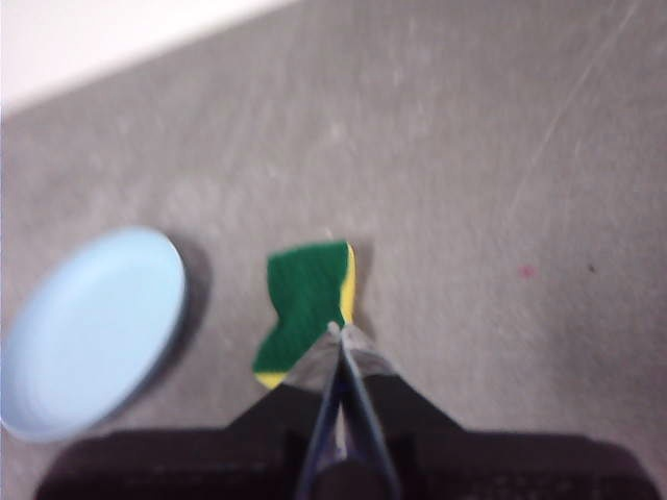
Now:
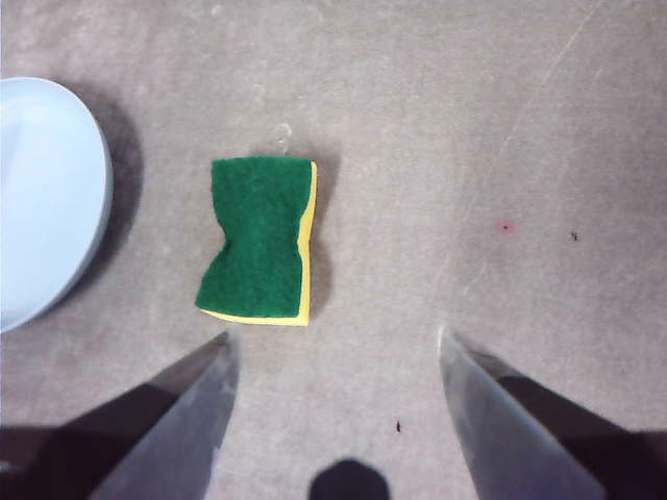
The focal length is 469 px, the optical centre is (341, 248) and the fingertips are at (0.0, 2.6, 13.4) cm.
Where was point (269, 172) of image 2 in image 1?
[312, 253]
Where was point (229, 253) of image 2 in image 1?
[282, 327]
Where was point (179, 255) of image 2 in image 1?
[240, 346]
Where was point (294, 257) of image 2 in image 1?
[338, 319]
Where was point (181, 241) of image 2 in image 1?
[242, 334]
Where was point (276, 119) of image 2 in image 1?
[319, 228]
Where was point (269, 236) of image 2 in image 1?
[315, 305]
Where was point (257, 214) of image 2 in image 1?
[304, 287]
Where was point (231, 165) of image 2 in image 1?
[282, 257]
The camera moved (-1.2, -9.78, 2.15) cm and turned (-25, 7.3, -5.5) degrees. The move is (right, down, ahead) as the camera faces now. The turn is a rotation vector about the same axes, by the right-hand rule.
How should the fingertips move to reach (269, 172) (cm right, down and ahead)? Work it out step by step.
Same point in image 1: (312, 253)
Lens distortion: small
Corrected for the turn = (312, 253) rotated by (25, -7.3, 5.5) degrees = (255, 27)
Shift in y = 27 - 172 = -145 px
Pixels from centre = 27 - 248 = -221 px
Depth = (focal length * move down - pixels from centre * move ahead) / shift = (469 * (-9.78) - (-221) * 2.15) / (-145) = (-4586.82 - (-475.15)) / (-145) = -4111.67 / (-145) = 28.4 cm
Right of the camera = (x - centre x) * depth / focal length = (269 - 341) * 28.4 / 469 = -4.4 cm
Down from the camera = (y - centre y) * depth / focal length = (172 - 248) * 28.4 / 469 = -4.6 cm
From the fingertips = (right, down, depth) - fingertips = (-4.4, -4.6, 28.4) - (0.0, 2.6, 13.4) = (-4.4, -7.2, 15.0) cm
Is that point where the fingertips would close? no
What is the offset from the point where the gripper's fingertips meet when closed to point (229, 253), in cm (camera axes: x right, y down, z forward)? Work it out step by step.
Same point in image 1: (282, 327)
Lens distortion: small
Corrected for the turn = (282, 327) rotated by (25, -7.3, 5.5) degrees = (219, 108)
Shift in y = 108 - 253 = -145 px
Pixels from centre = 108 - 248 = -140 px
Depth = (focal length * move down - pixels from centre * move ahead) / shift = (469 * (-9.78) - (-140) * 2.15) / (-145) = (-4586.82 - (-301)) / (-145) = -4285.82 / (-145) = 29.6 cm
Right of the camera = (x - centre x) * depth / focal length = (229 - 341) * 29.6 / 469 = -7.1 cm
Down from the camera = (y - centre y) * depth / focal length = (253 - 248) * 29.6 / 469 = 0.3 cm
From the fingertips = (right, down, depth) - fingertips = (-7.1, 0.3, 29.6) - (0.0, 2.6, 13.4) = (-7.1, -2.3, 16.2) cm
Is that point where the fingertips would close? no
